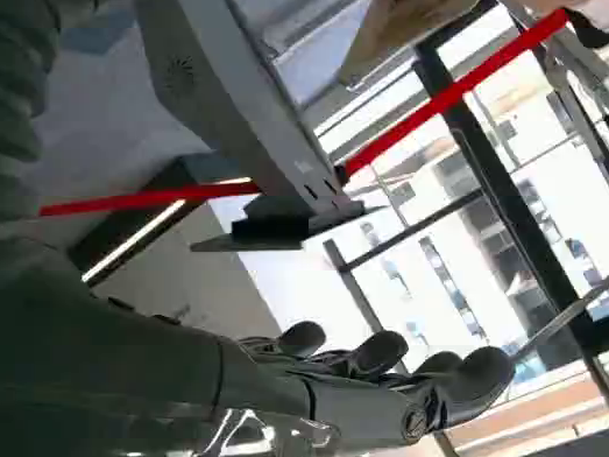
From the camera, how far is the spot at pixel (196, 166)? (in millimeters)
It's roughly 3197 millimeters from the lens.
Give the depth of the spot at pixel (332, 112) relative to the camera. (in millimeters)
It's roughly 3537 millimeters from the lens.
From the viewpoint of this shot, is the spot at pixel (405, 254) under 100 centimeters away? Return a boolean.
False
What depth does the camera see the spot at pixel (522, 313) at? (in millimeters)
About 3203 millimeters.
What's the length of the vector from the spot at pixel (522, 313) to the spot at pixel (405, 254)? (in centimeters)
Approximately 89.9 centimeters.
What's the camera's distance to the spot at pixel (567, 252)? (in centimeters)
Around 298.0 centimeters.
